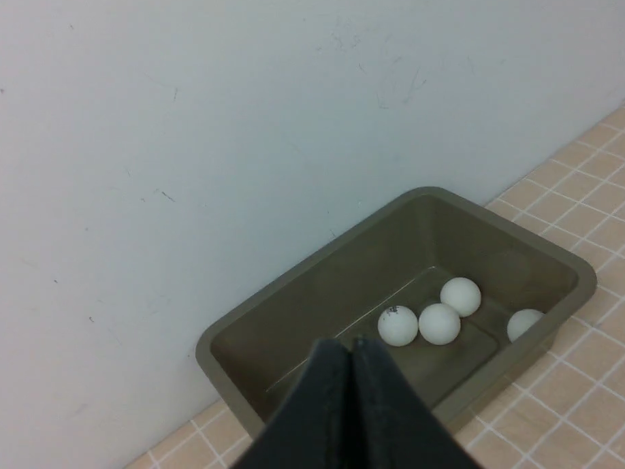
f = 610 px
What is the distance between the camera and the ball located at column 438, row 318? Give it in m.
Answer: about 0.589 metres
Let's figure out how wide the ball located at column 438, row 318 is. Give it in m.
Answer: about 0.039 metres
